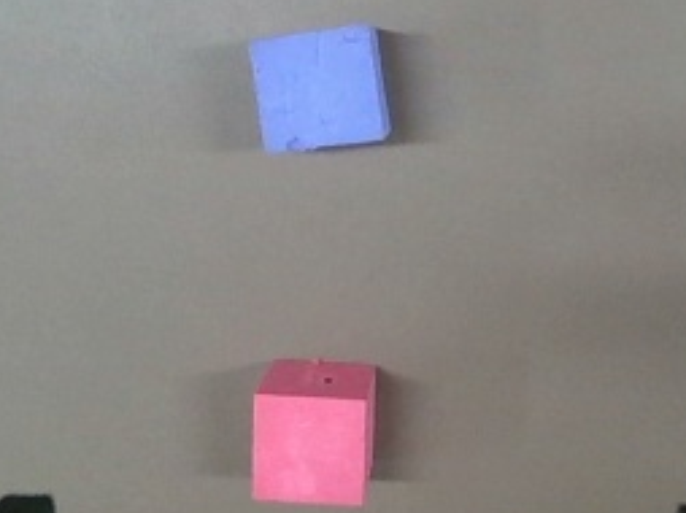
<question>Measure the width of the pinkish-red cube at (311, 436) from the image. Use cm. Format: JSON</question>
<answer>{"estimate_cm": 6.4}</answer>
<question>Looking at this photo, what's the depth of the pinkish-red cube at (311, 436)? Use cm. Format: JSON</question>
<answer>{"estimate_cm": 55.2}</answer>
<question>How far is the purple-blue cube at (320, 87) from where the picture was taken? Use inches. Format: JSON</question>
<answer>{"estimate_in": 20.8}</answer>
